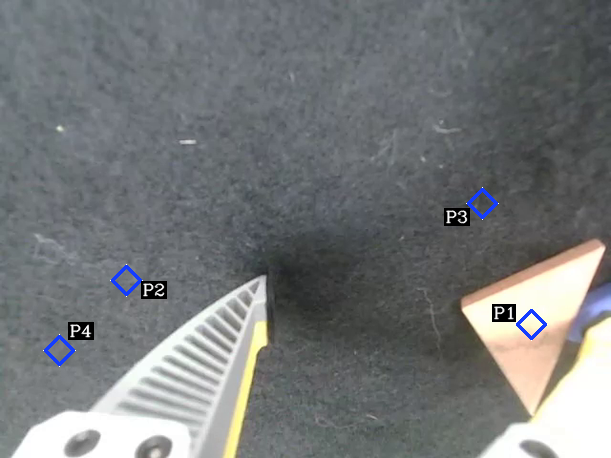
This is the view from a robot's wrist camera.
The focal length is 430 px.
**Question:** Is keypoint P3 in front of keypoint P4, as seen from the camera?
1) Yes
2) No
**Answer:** 1

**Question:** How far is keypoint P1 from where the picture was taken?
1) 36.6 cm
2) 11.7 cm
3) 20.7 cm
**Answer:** 2

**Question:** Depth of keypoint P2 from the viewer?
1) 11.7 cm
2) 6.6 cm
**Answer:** 1

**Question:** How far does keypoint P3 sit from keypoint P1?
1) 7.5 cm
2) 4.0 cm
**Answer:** 2

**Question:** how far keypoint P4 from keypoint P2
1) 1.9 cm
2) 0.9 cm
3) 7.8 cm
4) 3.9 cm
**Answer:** 4

